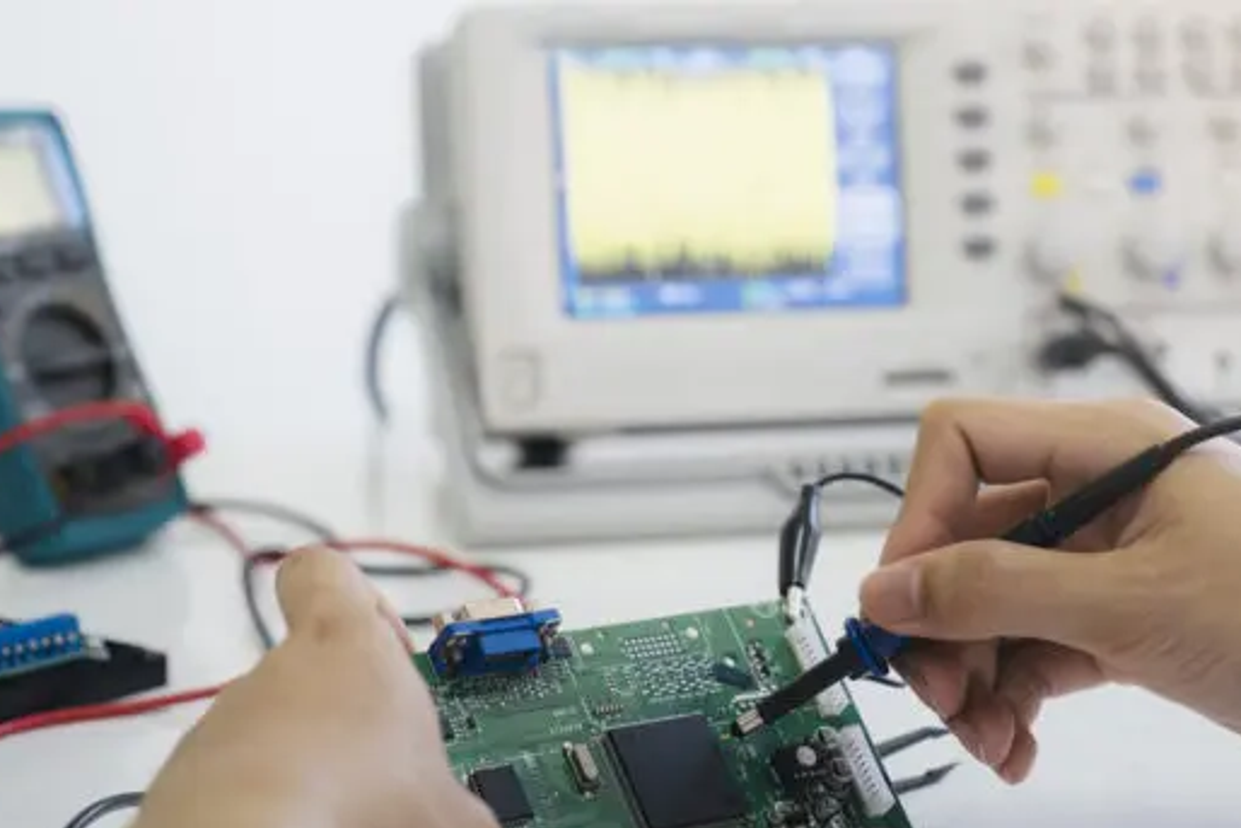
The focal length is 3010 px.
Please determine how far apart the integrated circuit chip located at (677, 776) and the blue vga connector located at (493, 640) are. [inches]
2.3

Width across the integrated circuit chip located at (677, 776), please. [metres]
0.026

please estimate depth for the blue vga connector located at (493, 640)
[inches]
27.3

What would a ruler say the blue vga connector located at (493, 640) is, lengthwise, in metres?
0.030

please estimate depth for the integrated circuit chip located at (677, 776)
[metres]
0.668

